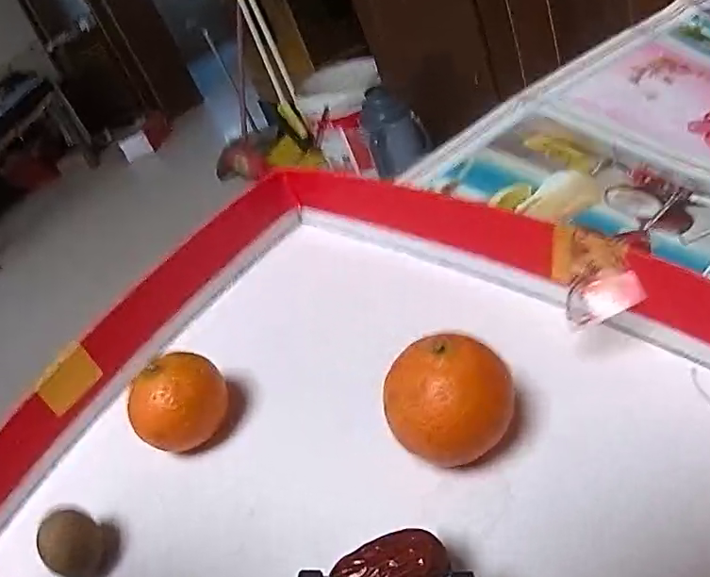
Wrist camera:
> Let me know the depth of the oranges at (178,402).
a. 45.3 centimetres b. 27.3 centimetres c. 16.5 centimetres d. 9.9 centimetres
c.
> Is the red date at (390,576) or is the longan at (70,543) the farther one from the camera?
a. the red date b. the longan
b.
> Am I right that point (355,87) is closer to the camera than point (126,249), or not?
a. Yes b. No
a.
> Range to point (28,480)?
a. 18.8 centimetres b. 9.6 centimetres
a.
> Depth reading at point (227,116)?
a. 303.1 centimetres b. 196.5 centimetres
a.
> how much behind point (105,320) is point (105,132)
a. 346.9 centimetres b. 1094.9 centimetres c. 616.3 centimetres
a.
